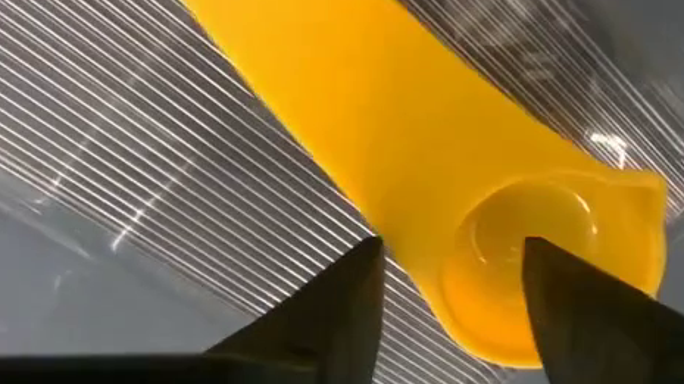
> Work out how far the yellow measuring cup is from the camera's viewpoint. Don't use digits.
One hundred one millimetres
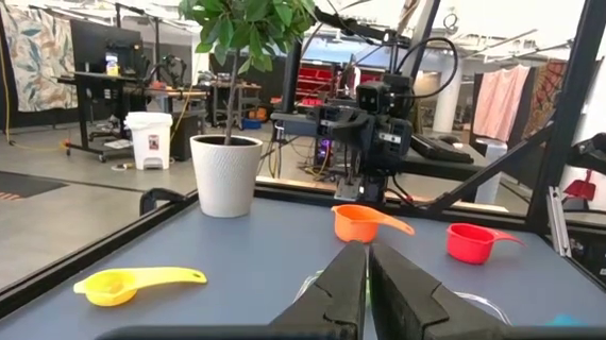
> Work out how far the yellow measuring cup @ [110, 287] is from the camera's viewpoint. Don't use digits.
Three hundred eighty millimetres
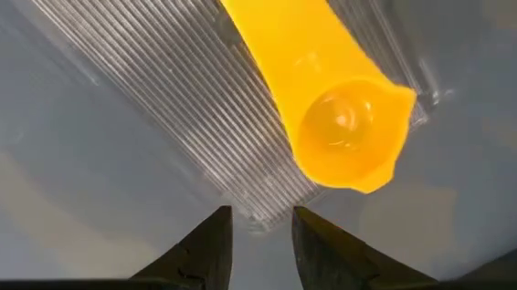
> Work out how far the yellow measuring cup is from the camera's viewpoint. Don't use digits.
One hundred thirty-nine millimetres
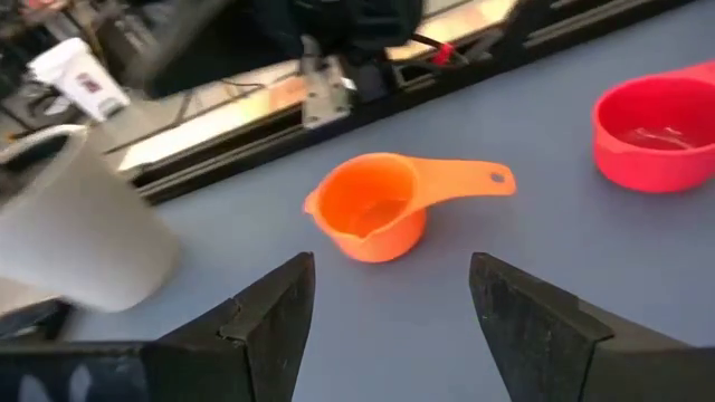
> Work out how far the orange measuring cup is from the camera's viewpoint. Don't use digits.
Two hundred seventy-eight millimetres
